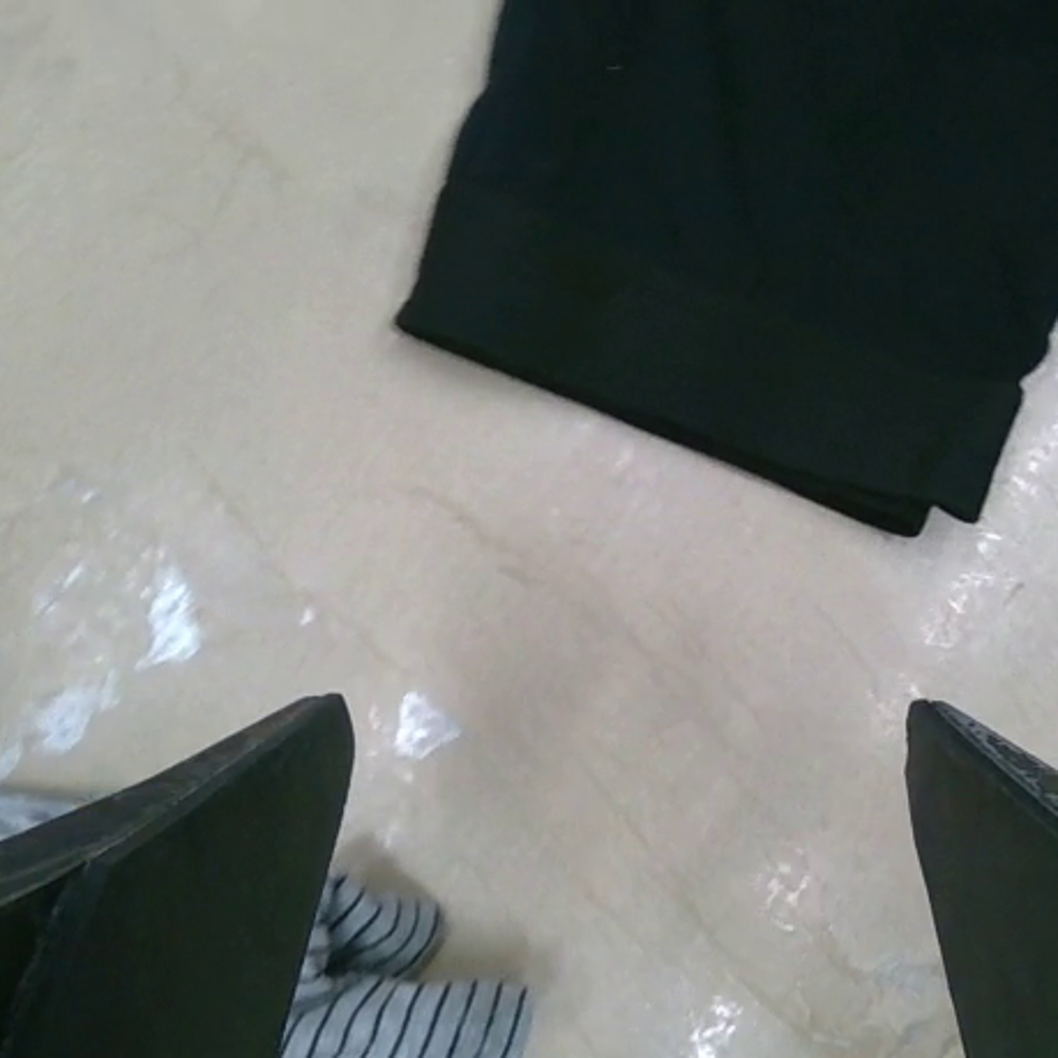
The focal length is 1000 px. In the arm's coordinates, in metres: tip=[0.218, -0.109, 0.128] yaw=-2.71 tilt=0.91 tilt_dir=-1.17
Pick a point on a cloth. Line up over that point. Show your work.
Cloth: pixel (393, 1038)
Going straight down, the gripper lands at: (621, 681)
Offset right in the image ≈ -0.051 m
Offset up in the image ≈ -0.080 m
Image right, in the arm's axes = (cos(yaw), sin(yaw)) = (cos(-2.71), sin(-2.71)) = (-0.908, -0.418)
Image up, in the arm's axes = (-sin(yaw), cos(yaw)) = (0.418, -0.908)
Move = offset right · image right + offset up · image up = -0.051 · (-0.908, -0.418) + (-0.080) · (0.418, -0.908) = (0.013, 0.094) m
Target = tip + move = (0.218, -0.109) + (0.013, 0.094) = (0.231, -0.015) m
Length of the move = √(0.013² + 0.094²) = 0.095 m
Lined up before moving (within 0.02 m)? 0.095 ≥ 0.02, so no
